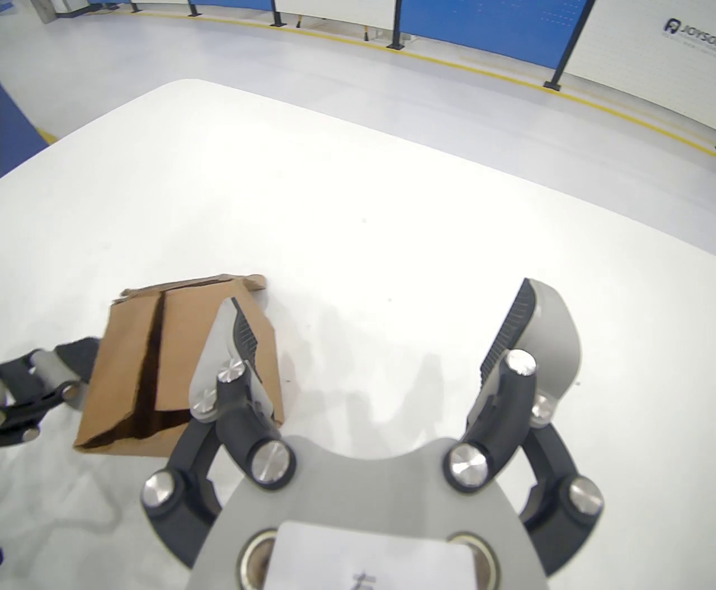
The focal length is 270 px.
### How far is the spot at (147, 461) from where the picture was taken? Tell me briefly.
About 17.4 centimeters from the camera.

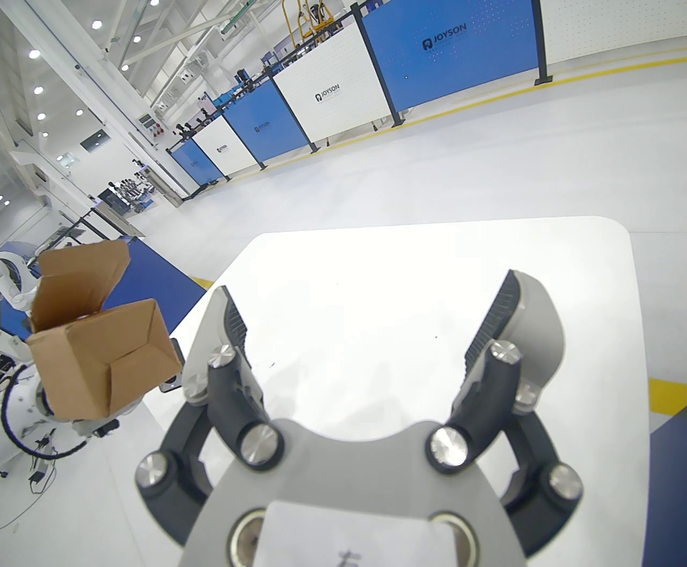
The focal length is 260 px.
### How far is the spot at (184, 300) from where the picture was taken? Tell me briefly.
About 150.6 centimeters from the camera.

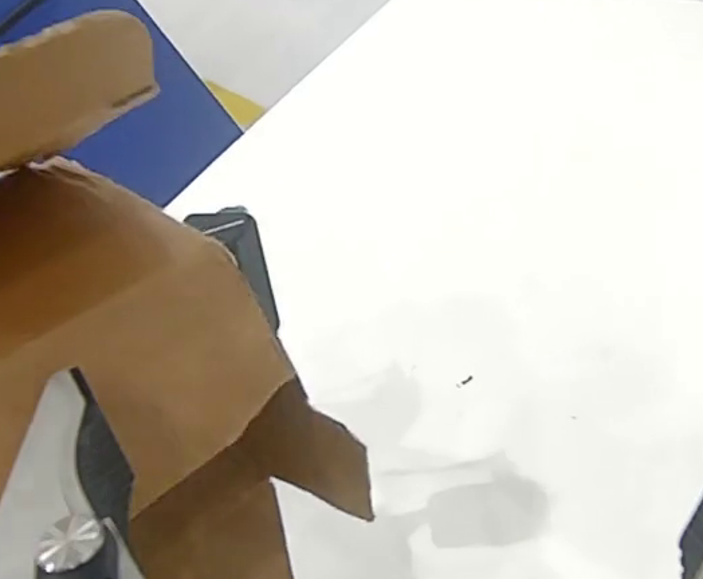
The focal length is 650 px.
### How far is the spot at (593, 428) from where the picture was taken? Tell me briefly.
About 35.6 centimeters from the camera.

